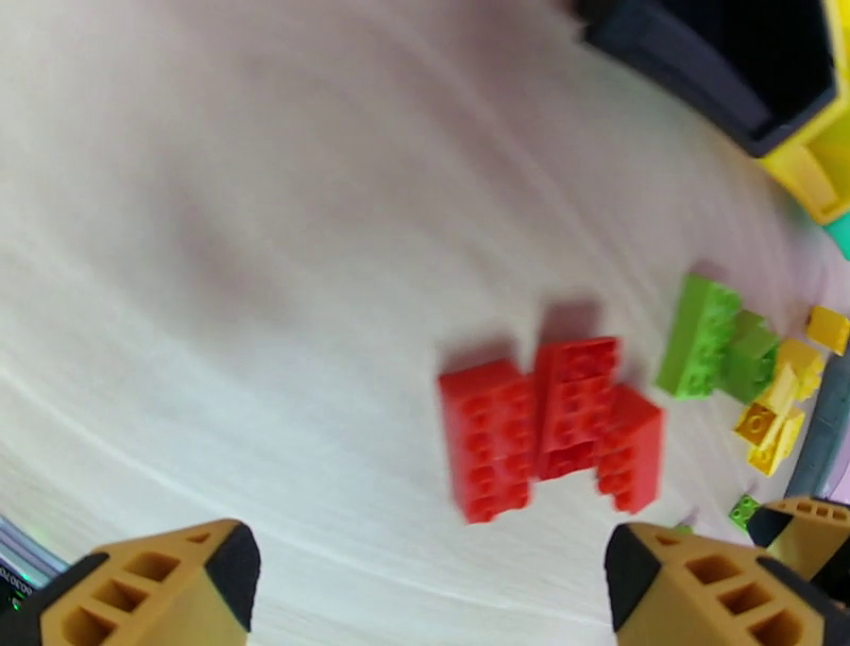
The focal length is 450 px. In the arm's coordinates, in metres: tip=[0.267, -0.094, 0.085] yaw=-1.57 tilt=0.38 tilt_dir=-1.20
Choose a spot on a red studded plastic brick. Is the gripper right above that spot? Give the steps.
Red studded plastic brick: pixel (488, 400)
Spot straight below the gripper: (356, 395)
Offset right in the picture ≈ 0.043 m
Offset up in the picture ≈ 0.000 m
Picture right, in the arm's axes = (cos(yaw), sin(yaw)) = (cos(-1.57), sin(-1.57)) = (0.001, -1.000)
Picture up, in the arm's axes = (-sin(yaw), cos(yaw)) = (1.000, 0.001)
Move = offset right × picture right + offset up × picture up = 0.043 × (0.001, -1.000) + 0.000 × (1.000, 0.001) = (0.000, -0.043) m
New position = tip + move = (0.267, -0.094) + (0.000, -0.043) = (0.267, -0.137) m
Length of the move = √(0.000² + (-0.043)²) = 0.043 m
Lined up (within 0.02 m)? 0.043 ≥ 0.02, so no
